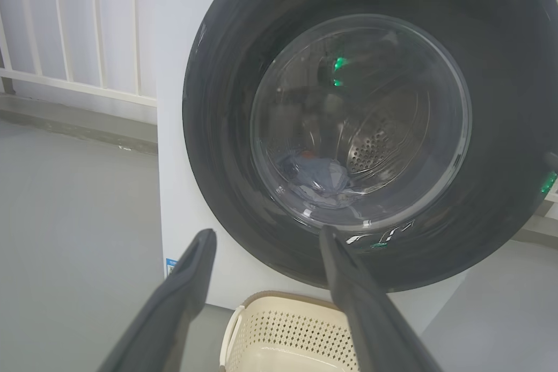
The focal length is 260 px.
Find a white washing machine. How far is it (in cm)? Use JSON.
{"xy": [360, 79], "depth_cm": 36.4}
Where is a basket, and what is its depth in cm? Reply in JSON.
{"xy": [286, 347], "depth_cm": 59.2}
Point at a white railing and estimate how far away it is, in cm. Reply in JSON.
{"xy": [7, 70], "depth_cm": 128.6}
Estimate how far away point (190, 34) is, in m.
0.354
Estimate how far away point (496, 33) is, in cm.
28.2
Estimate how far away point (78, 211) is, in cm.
84.9
